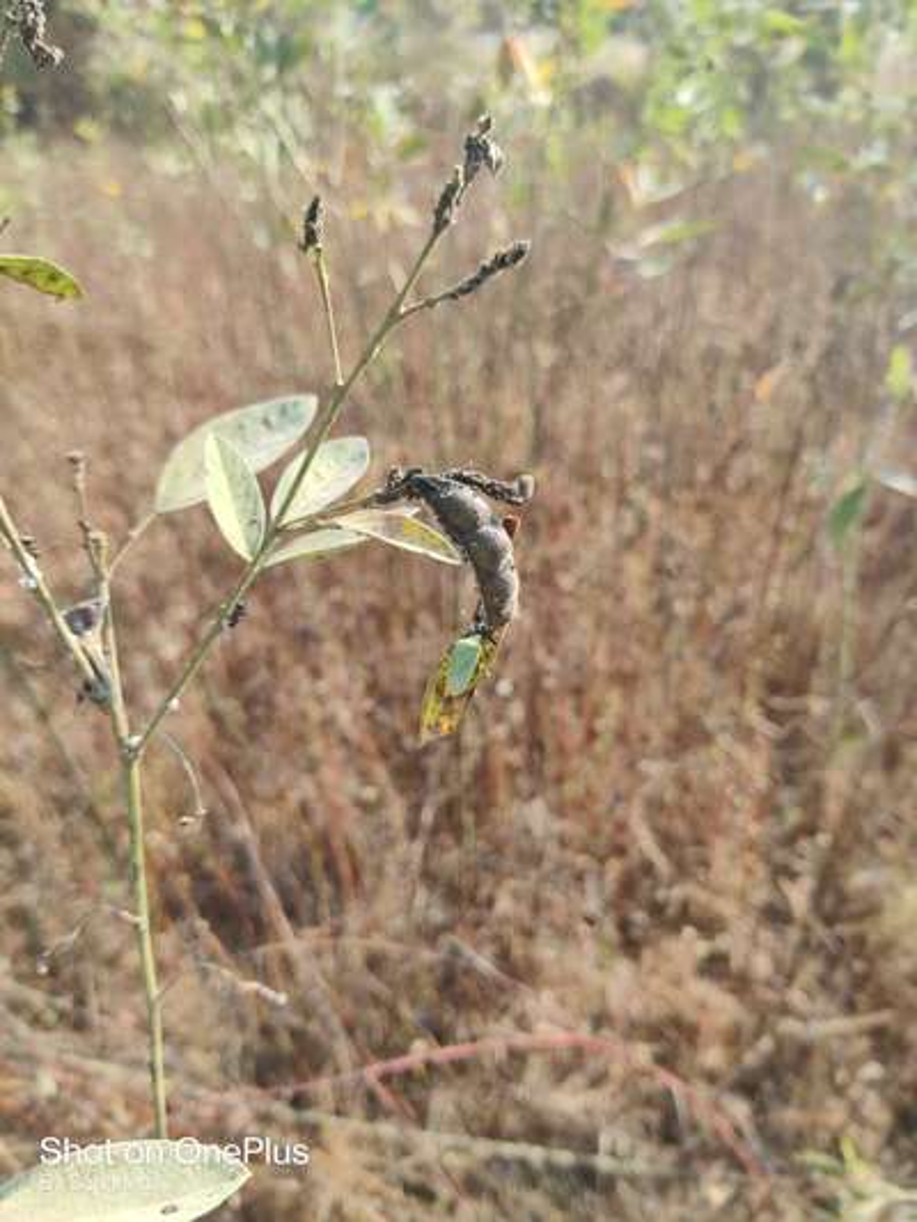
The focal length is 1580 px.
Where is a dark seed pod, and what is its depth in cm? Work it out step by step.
Location: (473, 530)
Edge pixels: (416, 468), (516, 608)
Apparent span = √((516 - 416)² + (608 - 468)²) = 172 px
Real span ≈ 3.3 cm
Distance from the camera = focal length × real span / apparent span = 1580 × 3.3 / 172 = 30.3 cm
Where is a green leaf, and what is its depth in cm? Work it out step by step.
Location: (244, 436)
Edge pixels: (157, 491), (315, 397)
Apparent span = √((315 - 157)² + (491 - 397)²) = 184 px
Real span ≈ 4.5 cm
Distance from the camera = focal length × real span / apparent span = 1580 × 4.5 / 184 = 38.6 cm
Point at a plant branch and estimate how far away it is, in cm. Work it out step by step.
Location: (138, 865)
Edge pixels: (102, 558), (166, 1136)
Apparent span = √((166 - 102)² + (1136 - 558)²) = 582 px
Real span ≈ 13.1 cm
Distance from the camera = focal length × real span / apparent span = 1580 × 13.1 / 582 = 35.6 cm
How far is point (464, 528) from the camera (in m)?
0.30
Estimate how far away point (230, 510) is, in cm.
33.9
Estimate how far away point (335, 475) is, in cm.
34.9
